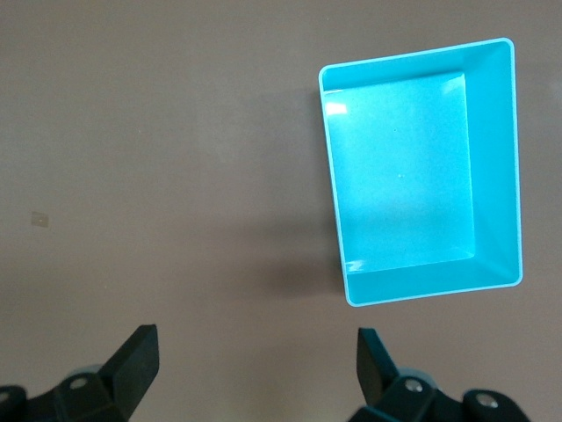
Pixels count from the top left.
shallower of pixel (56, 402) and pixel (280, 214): Pixel (56, 402).
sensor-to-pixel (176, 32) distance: 51 centimetres.
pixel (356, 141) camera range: 53 centimetres.
